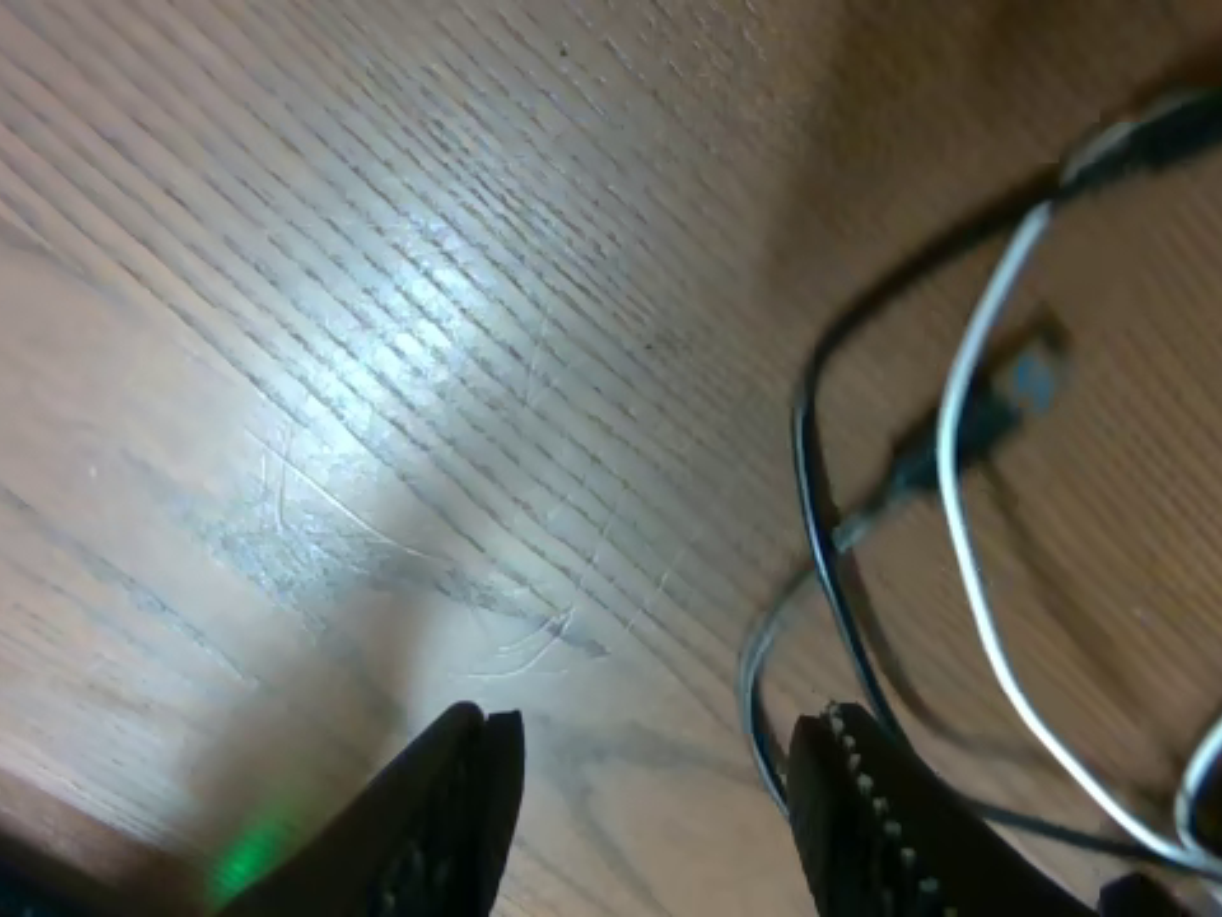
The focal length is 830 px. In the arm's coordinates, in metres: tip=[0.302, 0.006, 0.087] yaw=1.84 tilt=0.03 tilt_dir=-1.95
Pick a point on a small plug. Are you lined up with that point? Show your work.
Small plug: at (1022, 383)
Spot straight below the gripper: (664, 419)
Offset right in the picture ≈ 0.077 m
Offset up in the picture ≈ 0.012 m
Picture right, in the arm's axes = (cos(yaw), sin(yaw)) = (cos(1.84), sin(1.84)) = (-0.266, 0.964)
Picture up, in the arm's axes = (-sin(yaw), cos(yaw)) = (-0.964, -0.266)
Move = offset right × picture right + offset up × picture up = 0.077 × (-0.266, 0.964) + 0.012 × (-0.964, -0.266) = (-0.032, 0.071) m
Goal = tip + move = (0.302, 0.006) + (-0.032, 0.071) = (0.270, 0.077) m
Length of the move = √((-0.032)² + 0.071²) = 0.078 m
Lined up (within 0.02 m)? 0.078 ≥ 0.02, so no
